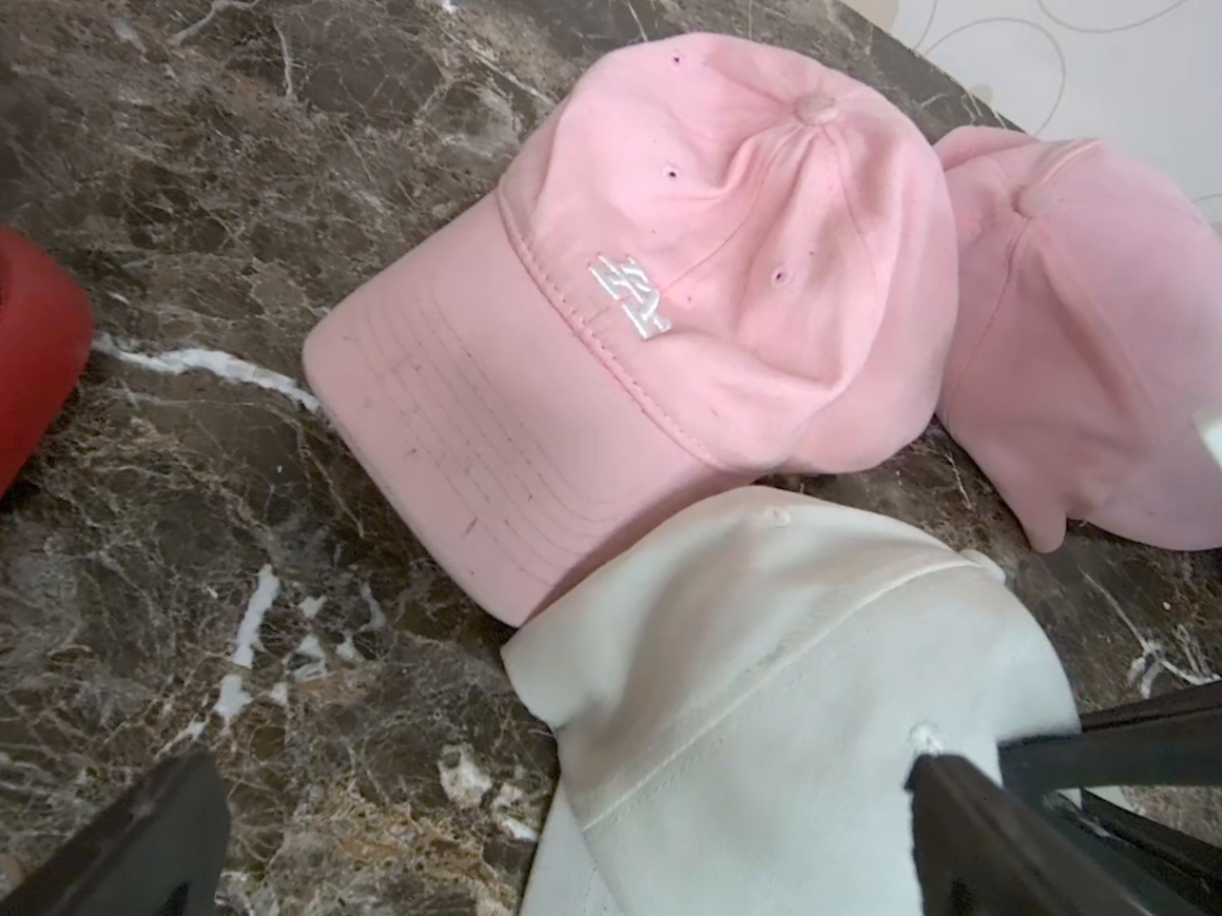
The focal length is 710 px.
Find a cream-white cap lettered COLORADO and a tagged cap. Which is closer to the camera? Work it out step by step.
Cream-white cap lettered COLORADO: at (791, 645), depth ≈ 18.1 cm
Tagged cap: at (671, 325), depth ≈ 22.9 cm
Depths: 18.1 < 22.9
Closer: cream-white cap lettered COLORADO
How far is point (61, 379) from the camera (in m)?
0.19
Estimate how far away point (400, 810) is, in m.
0.20
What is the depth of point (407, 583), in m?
0.22
